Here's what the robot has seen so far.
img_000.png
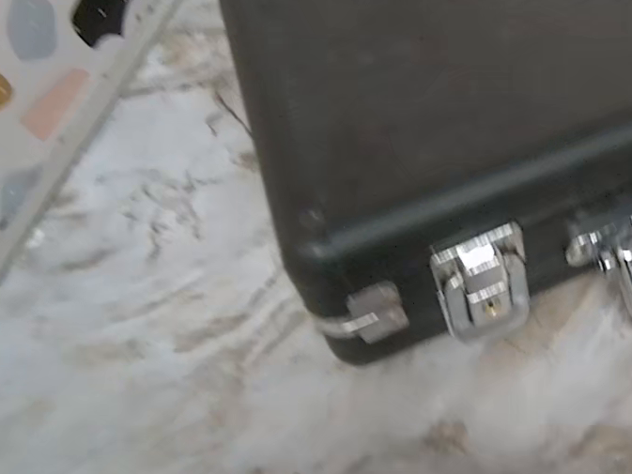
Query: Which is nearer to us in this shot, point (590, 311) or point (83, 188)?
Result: point (590, 311)
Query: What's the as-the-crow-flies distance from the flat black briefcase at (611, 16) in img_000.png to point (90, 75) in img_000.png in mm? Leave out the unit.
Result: 334
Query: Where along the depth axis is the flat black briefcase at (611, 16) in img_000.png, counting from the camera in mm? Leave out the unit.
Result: 193
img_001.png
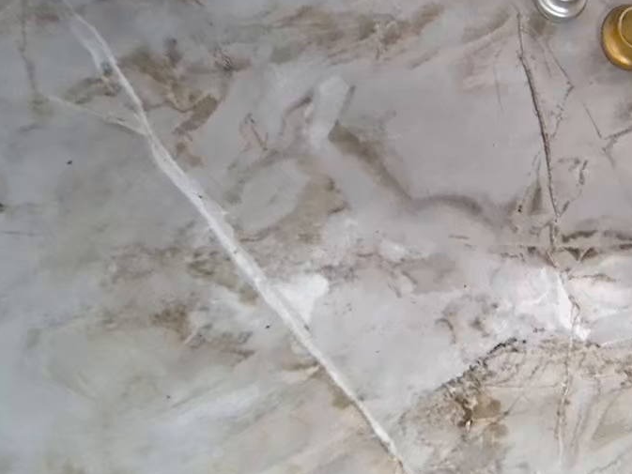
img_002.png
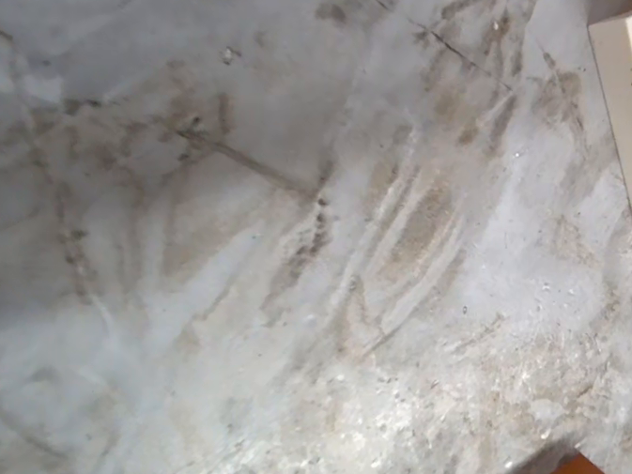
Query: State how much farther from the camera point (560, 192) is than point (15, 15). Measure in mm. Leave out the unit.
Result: 26
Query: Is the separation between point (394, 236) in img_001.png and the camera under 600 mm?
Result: yes
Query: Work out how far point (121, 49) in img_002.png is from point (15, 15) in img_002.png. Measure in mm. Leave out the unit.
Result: 18
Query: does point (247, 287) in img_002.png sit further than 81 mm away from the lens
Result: yes
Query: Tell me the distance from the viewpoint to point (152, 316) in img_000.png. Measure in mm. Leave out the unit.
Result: 267
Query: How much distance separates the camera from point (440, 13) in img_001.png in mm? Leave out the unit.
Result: 285
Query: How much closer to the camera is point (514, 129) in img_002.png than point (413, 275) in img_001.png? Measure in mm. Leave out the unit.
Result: 89
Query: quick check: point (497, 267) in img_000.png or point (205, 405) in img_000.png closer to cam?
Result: point (497, 267) in img_000.png
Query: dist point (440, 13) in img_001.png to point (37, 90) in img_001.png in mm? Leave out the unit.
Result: 161
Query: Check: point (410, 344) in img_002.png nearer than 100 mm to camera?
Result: no
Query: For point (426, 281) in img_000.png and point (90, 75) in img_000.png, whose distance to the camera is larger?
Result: point (90, 75) in img_000.png
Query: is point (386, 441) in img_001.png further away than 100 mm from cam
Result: yes
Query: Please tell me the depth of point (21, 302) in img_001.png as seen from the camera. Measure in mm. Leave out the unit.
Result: 280
